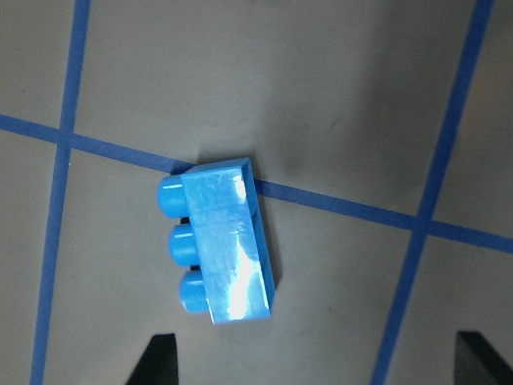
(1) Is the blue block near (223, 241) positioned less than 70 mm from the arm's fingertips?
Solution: No
